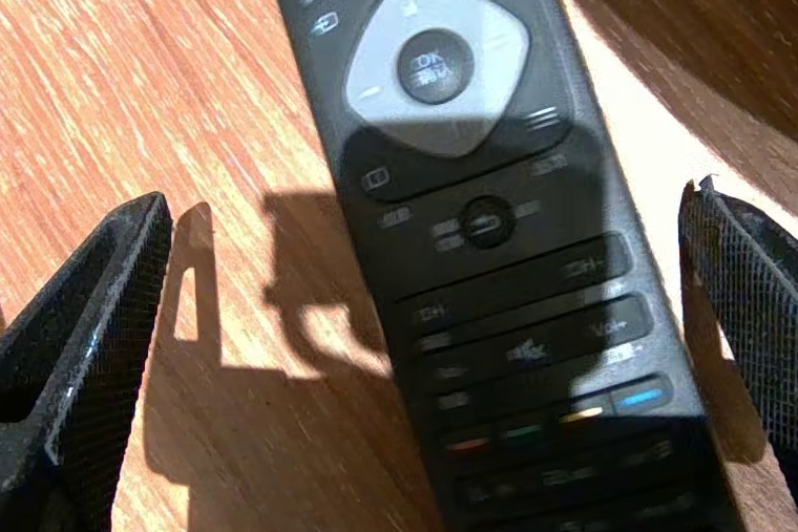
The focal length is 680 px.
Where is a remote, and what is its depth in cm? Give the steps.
Location: (476, 217)
Endpoints: (363, 272), (625, 186)
Apparent size = √((625 - 363)² + (272 - 186)²) = 276 px
Real size ≈ 4.5 cm
Depth = focal length · real size / apparent size = 680 · 4.5 / 276 = 11.1 cm
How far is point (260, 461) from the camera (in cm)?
14.9
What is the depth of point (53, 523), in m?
0.07
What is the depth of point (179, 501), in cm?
15.3
